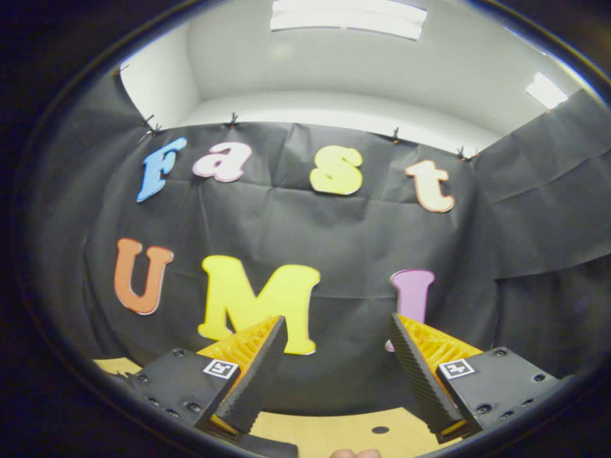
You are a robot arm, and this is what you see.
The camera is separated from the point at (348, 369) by 55.7 cm.
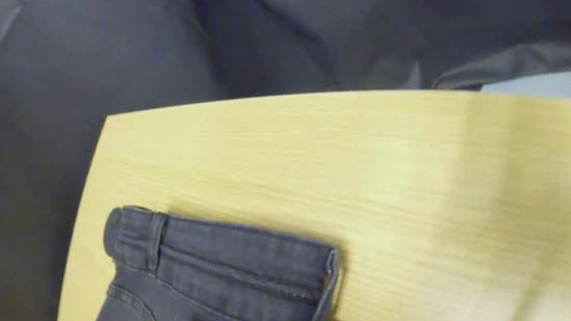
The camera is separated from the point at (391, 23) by 71.0 cm.
